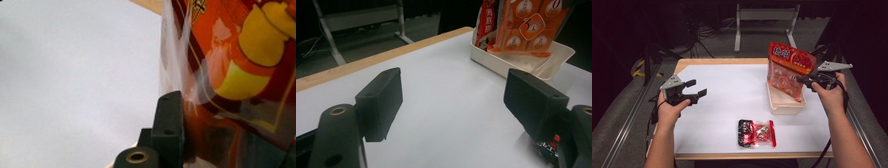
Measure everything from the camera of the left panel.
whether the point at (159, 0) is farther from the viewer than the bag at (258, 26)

Yes.

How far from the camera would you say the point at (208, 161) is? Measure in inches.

~3.0 inches.

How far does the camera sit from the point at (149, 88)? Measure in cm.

~38.8 centimetres.

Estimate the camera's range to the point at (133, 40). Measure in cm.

~47.8 centimetres.

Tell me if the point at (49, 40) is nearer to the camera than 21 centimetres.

No.

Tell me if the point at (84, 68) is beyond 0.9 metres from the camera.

No.

